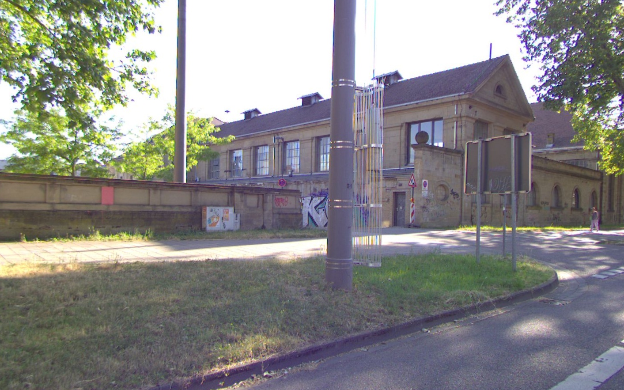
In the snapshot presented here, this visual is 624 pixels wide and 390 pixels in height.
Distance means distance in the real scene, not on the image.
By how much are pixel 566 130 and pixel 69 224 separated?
5535cm

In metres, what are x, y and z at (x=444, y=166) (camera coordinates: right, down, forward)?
(7.66, -1.59, 26.27)

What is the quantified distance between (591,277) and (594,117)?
107ft

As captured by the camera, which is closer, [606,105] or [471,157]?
[471,157]

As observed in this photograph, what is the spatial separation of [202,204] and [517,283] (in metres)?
10.3

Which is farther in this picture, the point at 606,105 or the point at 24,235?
the point at 606,105

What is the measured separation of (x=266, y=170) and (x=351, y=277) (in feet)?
118

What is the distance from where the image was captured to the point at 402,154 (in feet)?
102

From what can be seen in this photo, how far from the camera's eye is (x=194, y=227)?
14.8 metres

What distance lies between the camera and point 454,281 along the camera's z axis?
7.60m

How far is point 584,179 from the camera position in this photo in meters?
43.3

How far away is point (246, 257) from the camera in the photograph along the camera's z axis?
934cm

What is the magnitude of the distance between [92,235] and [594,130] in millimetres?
38081

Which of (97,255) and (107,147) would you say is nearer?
(97,255)

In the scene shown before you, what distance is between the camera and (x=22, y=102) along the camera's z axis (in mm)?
9529

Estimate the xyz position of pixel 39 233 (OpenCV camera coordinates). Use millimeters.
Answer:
(-7503, 1027, 11493)

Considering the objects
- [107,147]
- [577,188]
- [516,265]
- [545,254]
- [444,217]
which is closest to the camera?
[516,265]

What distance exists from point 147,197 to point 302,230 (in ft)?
18.2

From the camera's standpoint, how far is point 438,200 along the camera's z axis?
84.8 ft

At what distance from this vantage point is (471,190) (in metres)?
10.6

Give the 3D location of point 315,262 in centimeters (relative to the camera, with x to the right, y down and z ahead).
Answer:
(7, 133, 896)

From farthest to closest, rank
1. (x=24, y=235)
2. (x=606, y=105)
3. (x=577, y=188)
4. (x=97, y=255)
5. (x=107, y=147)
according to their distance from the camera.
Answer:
1. (x=577, y=188)
2. (x=606, y=105)
3. (x=107, y=147)
4. (x=24, y=235)
5. (x=97, y=255)

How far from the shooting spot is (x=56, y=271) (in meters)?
6.88
